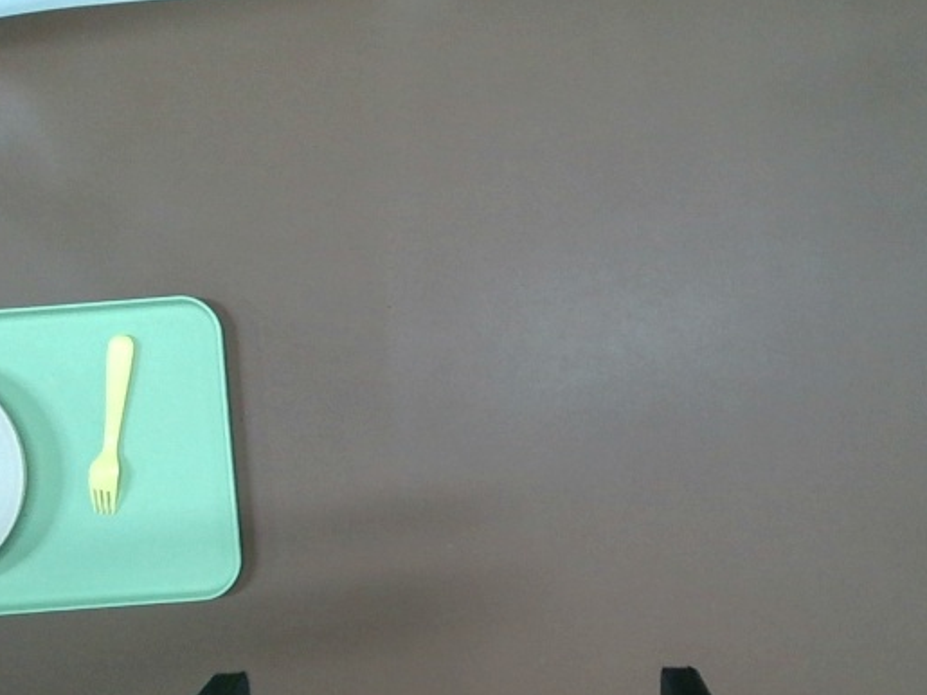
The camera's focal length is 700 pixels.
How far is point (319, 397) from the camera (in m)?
0.61
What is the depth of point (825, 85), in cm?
60.1
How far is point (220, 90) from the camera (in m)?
0.60
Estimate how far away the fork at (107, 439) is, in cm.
61.7
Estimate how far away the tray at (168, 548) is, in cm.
61.7
